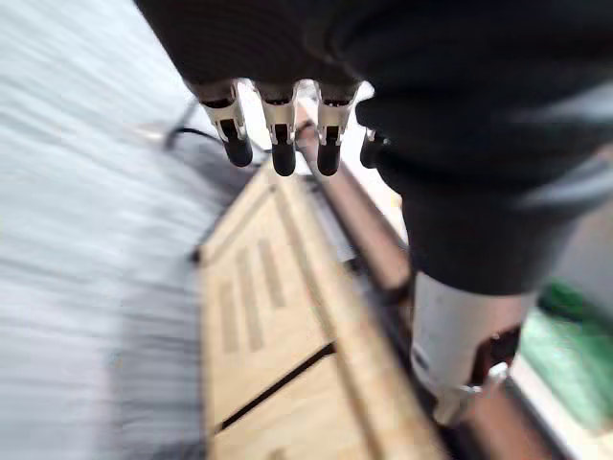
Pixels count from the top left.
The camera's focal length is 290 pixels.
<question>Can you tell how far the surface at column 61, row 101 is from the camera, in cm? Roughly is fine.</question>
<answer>89 centimeters</answer>
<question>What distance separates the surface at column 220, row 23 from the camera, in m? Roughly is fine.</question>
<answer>0.07 meters</answer>
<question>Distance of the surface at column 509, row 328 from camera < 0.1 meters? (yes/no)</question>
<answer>Yes</answer>
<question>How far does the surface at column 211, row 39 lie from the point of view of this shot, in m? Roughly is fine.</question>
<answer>0.07 meters</answer>
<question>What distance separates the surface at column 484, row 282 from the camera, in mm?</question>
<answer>68 millimeters</answer>
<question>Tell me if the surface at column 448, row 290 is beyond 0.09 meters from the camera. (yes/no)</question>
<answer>No</answer>
